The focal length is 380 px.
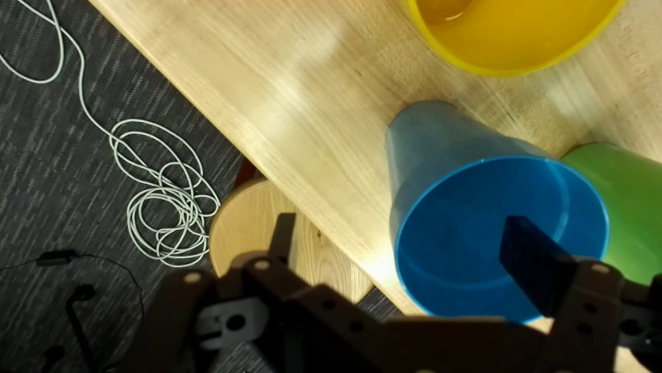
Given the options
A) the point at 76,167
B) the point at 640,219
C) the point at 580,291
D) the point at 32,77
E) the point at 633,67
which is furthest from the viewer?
the point at 76,167

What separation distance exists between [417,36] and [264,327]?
0.748ft

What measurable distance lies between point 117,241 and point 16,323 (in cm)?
72.0

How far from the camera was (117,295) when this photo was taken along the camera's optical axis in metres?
1.64

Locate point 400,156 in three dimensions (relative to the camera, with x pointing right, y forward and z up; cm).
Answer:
(4.0, 21.9, 1.7)

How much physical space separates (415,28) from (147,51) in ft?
0.64

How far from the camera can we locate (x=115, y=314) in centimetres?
168.3

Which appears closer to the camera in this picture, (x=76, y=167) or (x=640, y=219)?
(x=640, y=219)

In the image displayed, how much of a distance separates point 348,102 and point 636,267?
0.21m

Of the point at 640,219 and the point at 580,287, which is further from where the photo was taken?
the point at 640,219

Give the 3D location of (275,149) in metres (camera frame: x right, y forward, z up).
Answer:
(-0.045, 0.308, 0.030)

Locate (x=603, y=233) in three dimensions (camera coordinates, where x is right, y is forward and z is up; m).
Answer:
(0.114, 0.159, -0.020)

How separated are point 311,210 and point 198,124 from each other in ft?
3.62

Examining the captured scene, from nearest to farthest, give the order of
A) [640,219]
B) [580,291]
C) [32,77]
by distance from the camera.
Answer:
[580,291], [640,219], [32,77]

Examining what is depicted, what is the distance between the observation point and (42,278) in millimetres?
1613

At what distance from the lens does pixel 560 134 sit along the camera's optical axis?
0.974 ft

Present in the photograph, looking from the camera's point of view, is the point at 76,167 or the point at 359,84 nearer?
the point at 359,84

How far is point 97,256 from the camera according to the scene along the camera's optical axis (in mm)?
1556

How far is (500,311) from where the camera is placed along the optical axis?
0.621ft

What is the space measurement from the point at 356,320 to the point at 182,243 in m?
1.56

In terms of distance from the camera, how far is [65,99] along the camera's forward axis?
129.1 cm

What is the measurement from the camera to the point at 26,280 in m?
1.62

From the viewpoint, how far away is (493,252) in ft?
0.70
